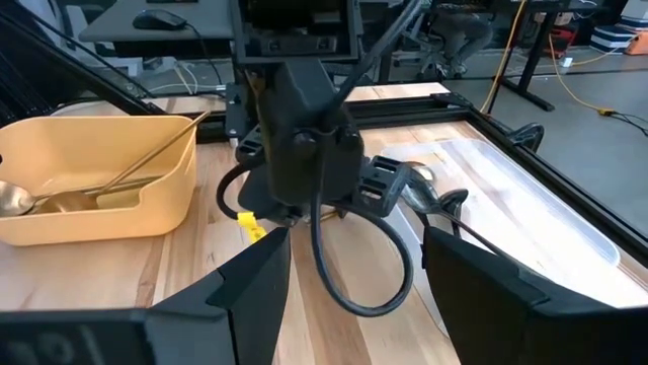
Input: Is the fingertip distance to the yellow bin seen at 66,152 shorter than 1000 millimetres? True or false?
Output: True.
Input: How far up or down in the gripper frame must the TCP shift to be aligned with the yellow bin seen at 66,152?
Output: 51 millimetres down.
